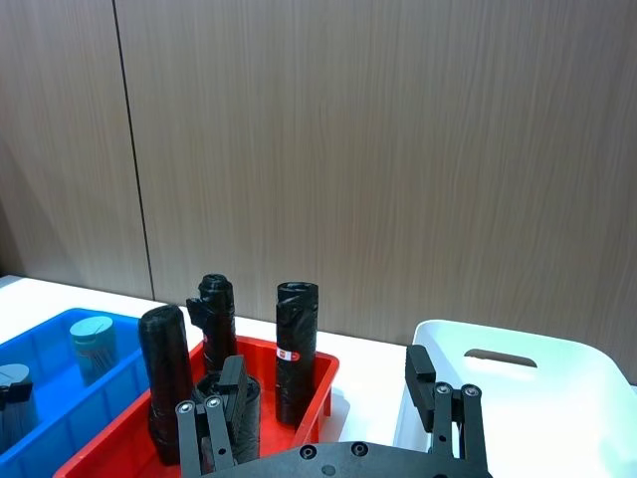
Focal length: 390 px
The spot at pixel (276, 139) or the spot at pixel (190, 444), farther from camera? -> the spot at pixel (276, 139)
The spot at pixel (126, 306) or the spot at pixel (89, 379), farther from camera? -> the spot at pixel (126, 306)
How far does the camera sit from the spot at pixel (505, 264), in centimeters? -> 54.2 centimeters
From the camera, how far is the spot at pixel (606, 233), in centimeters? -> 49.3 centimeters
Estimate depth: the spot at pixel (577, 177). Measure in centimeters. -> 48.4 centimeters
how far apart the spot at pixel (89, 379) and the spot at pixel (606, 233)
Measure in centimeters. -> 68.8 centimeters
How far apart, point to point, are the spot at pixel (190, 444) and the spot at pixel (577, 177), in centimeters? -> 53.4 centimeters
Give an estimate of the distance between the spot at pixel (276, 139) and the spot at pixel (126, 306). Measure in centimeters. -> 43.0 centimeters
